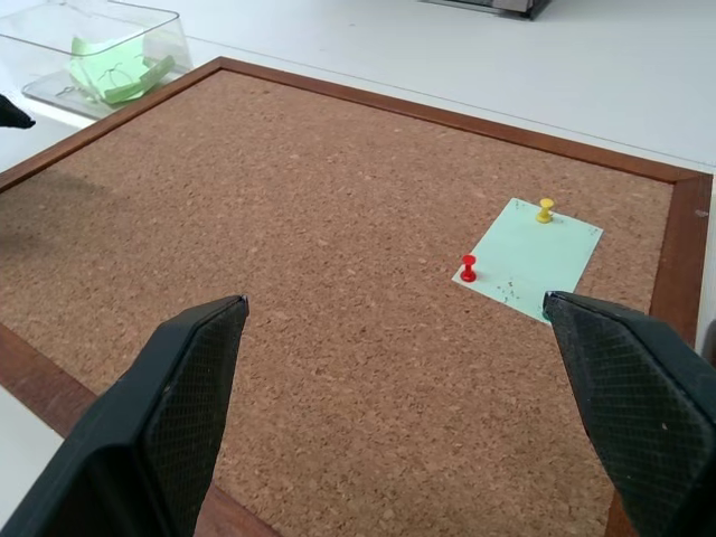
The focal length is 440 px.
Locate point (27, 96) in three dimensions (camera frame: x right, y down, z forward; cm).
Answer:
(-29.2, -15.4, 39.0)

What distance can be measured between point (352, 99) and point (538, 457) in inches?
10.89

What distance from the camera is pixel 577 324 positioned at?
90 mm

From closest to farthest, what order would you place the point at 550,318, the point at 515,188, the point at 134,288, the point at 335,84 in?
the point at 550,318 → the point at 134,288 → the point at 515,188 → the point at 335,84

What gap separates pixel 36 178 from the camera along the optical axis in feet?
0.932

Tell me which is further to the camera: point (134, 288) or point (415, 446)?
point (134, 288)

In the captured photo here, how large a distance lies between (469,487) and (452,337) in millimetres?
61

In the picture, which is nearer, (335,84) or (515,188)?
(515,188)

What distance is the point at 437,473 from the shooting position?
0.151 metres

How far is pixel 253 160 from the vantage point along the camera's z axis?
0.286 m

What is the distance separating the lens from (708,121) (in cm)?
31.9

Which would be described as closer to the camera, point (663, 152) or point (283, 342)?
point (283, 342)

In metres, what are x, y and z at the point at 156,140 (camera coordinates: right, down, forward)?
(-0.139, -0.091, 0.310)

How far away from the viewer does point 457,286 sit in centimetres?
20.7

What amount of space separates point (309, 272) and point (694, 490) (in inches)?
6.84

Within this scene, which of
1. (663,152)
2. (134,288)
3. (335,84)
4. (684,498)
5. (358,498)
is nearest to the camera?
(684,498)

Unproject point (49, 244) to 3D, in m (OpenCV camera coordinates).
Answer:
(-0.167, -0.013, 0.240)

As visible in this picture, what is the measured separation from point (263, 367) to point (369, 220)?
0.101 meters

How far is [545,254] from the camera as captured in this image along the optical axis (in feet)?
0.718

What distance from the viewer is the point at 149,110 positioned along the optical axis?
1.134 ft

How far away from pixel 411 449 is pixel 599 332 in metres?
0.095

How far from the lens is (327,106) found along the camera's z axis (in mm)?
332

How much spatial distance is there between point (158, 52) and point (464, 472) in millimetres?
380
